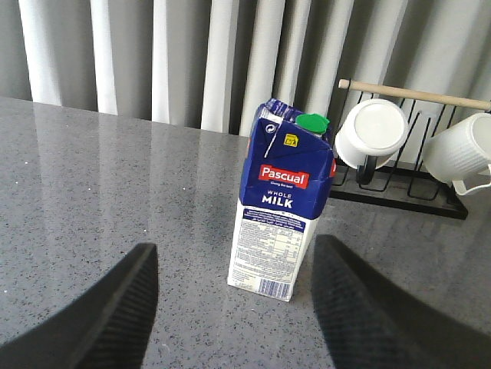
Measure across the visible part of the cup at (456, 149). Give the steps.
Real span ≈ 11.0 cm
Endpoints: (456, 124), (456, 192)
Apparent span = 192 - 124 = 68 px
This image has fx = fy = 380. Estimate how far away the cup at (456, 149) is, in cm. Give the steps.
Depth = focal length × real span / apparent span = 380 × 11.0 / 68 = 61.5 cm
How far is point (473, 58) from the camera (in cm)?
71.4
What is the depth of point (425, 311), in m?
0.074
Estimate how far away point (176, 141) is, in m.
0.742
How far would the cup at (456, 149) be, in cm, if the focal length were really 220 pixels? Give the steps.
Depth = focal length × real span / apparent span = 220 × 11.0 / 68 = 35.6 cm
